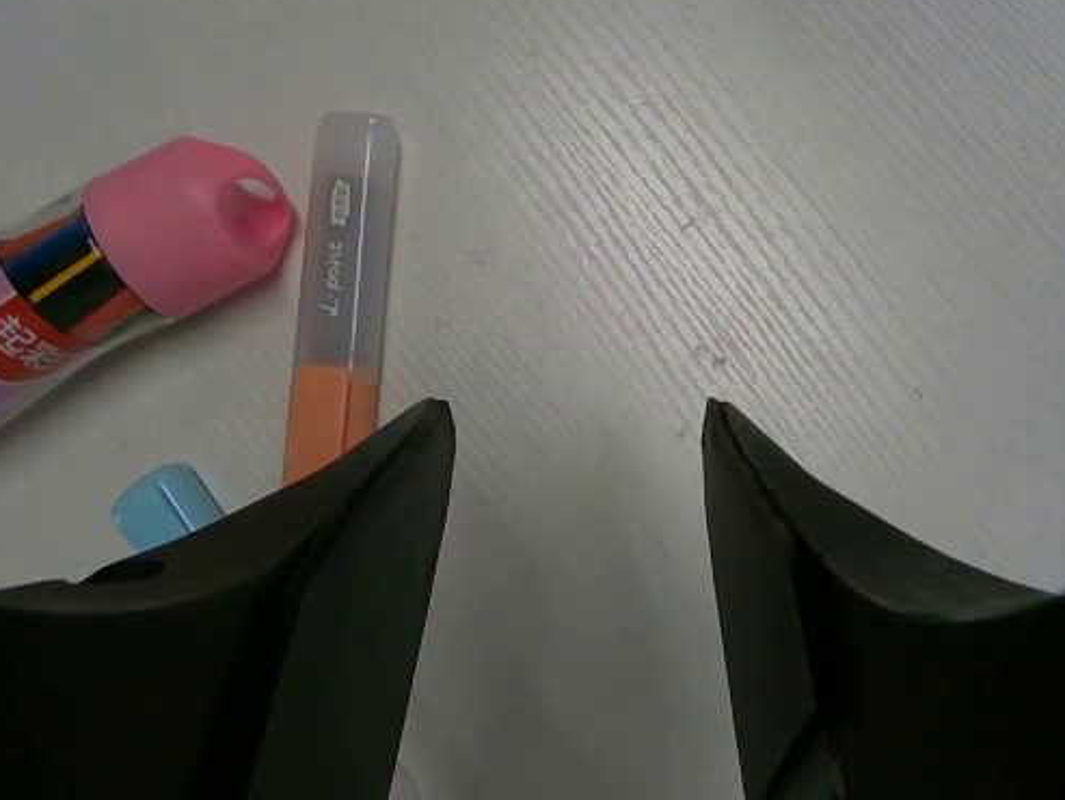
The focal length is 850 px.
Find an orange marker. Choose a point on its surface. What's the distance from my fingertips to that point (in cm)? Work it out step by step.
Where the fingertips would meet: pixel (576, 423), depth ~ 14.9 cm
Orange marker: pixel (335, 390), depth ~ 23.0 cm
Forward = object depth - fingertip depth = 23.0 - 14.9 = 8.1 cm
Right of the fingertips ~ -6.9 cm
Down from the fingertips ~ 0.0 cm
Distance = sqrt(forward**2 + right**2 + down**2) = sqrt(8.1**2 + (-6.9)**2 + 0.0**2) = 10.6 cm
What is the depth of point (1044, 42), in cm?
24.9
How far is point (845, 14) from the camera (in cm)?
25.1
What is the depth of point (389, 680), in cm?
11.0
